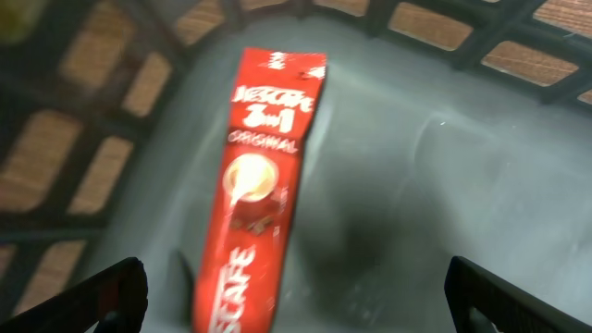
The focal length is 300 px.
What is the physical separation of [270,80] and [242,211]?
52 millimetres

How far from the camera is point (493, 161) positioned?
0.124 metres

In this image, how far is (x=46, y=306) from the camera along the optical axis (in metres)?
0.064

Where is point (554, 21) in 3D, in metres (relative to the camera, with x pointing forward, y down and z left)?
(0.089, -0.044, -0.077)

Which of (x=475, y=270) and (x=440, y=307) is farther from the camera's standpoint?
(x=440, y=307)

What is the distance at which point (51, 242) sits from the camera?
9.1 centimetres

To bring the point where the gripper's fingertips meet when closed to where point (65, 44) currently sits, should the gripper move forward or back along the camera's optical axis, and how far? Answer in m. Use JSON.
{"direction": "back", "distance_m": 0.020}

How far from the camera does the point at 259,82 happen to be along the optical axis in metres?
0.120

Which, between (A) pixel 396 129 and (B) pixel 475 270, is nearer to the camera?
(B) pixel 475 270

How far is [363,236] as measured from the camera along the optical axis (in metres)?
0.120

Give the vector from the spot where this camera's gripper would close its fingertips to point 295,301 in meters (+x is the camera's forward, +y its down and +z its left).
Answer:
(0.021, 0.018, -0.001)

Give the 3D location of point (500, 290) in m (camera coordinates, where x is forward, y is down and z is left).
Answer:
(0.070, 0.029, -0.048)

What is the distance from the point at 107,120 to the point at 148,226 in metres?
0.044

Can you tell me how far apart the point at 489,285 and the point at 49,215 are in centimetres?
12.2

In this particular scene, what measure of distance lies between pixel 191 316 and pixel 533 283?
5.25 inches

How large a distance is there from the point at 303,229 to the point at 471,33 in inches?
3.67

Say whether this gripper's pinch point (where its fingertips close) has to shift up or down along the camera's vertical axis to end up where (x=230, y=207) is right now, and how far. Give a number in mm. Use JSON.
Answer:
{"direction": "up", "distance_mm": 19}

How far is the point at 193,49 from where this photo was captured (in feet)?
0.369

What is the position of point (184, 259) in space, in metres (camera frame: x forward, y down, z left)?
(0.118, 0.036, 0.044)

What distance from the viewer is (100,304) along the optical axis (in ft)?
0.243

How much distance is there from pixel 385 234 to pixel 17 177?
0.118 metres

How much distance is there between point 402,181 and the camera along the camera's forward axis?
0.123 m

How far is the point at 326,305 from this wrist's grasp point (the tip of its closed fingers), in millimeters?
32

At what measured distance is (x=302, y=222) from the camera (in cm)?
12.1
